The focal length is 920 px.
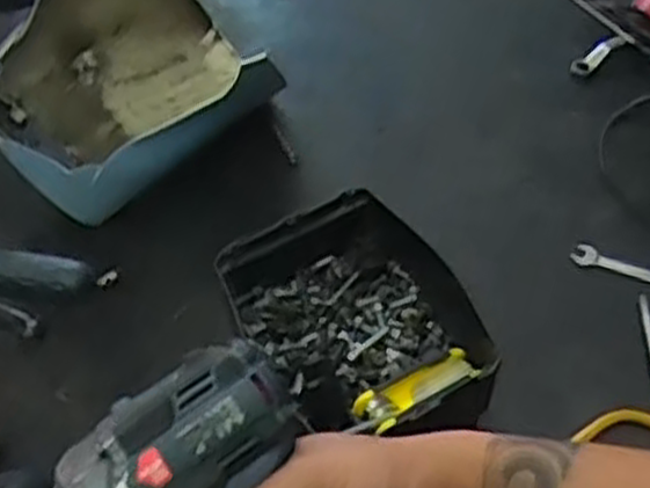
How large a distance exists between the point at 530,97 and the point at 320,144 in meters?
0.30

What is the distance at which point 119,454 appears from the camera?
42.3 cm

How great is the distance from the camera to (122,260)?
0.96m

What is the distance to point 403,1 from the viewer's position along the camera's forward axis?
1.27 metres

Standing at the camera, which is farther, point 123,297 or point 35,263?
point 123,297

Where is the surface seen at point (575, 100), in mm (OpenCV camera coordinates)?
(323, -185, 1175)

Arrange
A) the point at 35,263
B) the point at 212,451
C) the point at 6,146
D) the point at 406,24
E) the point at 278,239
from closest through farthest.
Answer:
the point at 212,451 < the point at 35,263 < the point at 278,239 < the point at 6,146 < the point at 406,24

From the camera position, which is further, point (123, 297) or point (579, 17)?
point (579, 17)

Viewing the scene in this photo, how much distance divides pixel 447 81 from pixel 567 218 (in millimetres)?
262

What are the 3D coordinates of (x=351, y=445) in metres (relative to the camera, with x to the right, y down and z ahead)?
(0.013, 0.096, 0.445)

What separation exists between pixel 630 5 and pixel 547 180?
0.28 m

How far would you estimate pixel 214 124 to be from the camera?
0.92 metres

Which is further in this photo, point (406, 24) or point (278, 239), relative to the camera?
point (406, 24)

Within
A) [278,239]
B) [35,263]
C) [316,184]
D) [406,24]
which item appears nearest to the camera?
[35,263]

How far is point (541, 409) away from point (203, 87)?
53.5 cm

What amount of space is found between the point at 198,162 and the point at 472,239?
1.144 feet

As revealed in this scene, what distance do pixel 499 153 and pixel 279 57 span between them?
33.3 centimetres

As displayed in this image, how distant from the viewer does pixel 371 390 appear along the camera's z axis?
0.77m

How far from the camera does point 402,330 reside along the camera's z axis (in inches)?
32.98

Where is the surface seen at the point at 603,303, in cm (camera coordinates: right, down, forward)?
(28.7, 6.1, 94.8)

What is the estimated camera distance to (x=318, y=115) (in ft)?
3.65

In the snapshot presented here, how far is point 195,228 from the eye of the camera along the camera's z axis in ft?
3.11

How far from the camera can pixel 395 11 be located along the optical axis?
4.199 feet
